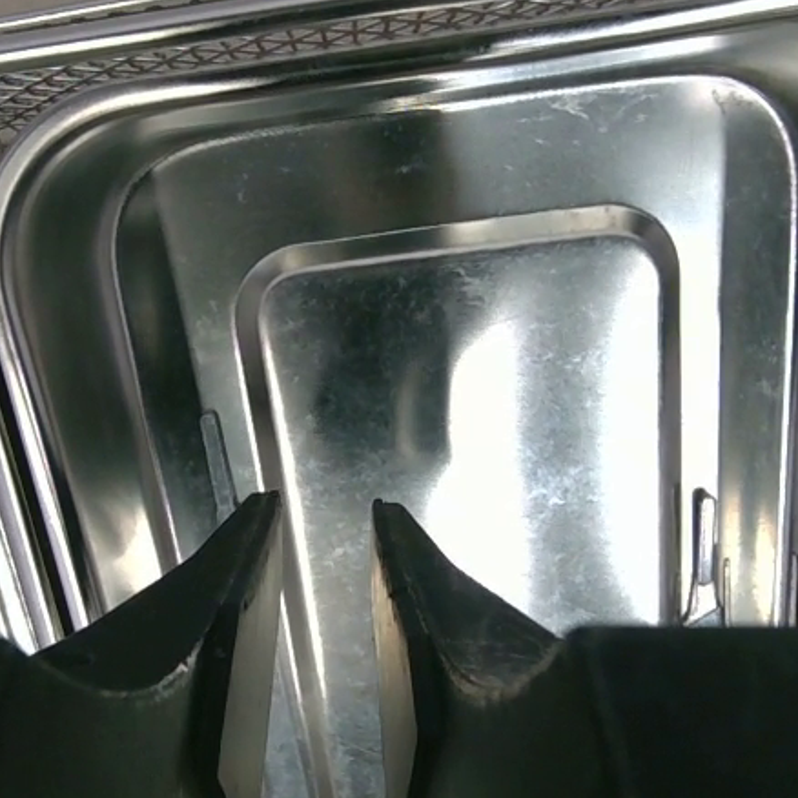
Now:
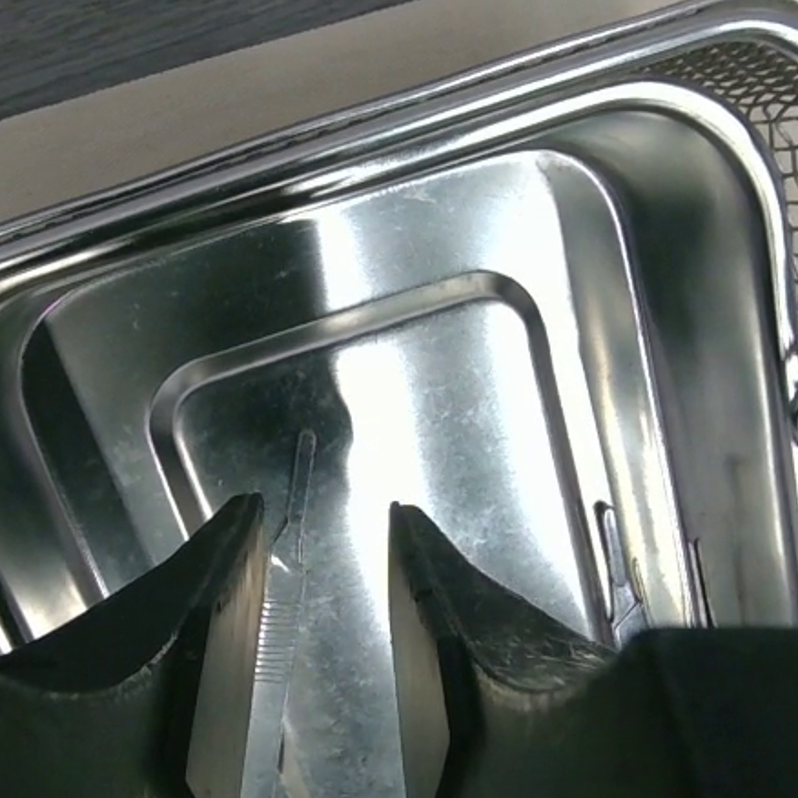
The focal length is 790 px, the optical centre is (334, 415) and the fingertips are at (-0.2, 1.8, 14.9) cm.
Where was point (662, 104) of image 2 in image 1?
out of view
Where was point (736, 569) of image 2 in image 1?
out of view
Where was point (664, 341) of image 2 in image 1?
out of view
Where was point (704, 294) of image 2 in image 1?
out of view
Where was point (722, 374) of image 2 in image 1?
out of view
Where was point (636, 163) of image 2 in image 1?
out of view
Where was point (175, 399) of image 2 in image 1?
[266, 283]
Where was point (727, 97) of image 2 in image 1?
out of view
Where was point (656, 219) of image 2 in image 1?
out of view
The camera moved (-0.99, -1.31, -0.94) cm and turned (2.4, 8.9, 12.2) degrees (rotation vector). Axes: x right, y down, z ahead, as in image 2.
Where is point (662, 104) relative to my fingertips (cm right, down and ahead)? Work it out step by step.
Same point in image 1: out of view, so can't triangulate
Depth ≈ 13.4 cm
Right of the camera = (x - centre x) × depth / focal length = (662 - 334) × 13.4 / 790 = 5.6 cm
Down from the camera = (y - centre y) × depth / focal length = (104 - 415) × 13.4 / 790 = -5.3 cm
Offset = (right, down, depth) - fingertips = (5.6, -5.3, 13.4) - (-0.2, 1.8, 14.9) = (5.8, -7.1, -1.5) cm
Between the fingers? no
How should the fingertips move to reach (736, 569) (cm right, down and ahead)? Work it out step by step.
Same point in image 1: out of view, so can't triangulate
Depth ≈ 19.6 cm
Right of the camera = (x - centre x) × depth / focal length = (736 - 334) × 19.6 / 790 = 10.0 cm
Down from the camera = (y - centre y) × depth / focal length = (569 - 415) × 19.6 / 790 = 3.8 cm
Offset = (right, down, depth) - fingertips = (10.0, 3.8, 19.6) - (-0.2, 1.8, 14.9) = (10.2, 2.0, 4.7) cm
Between the fingers? no
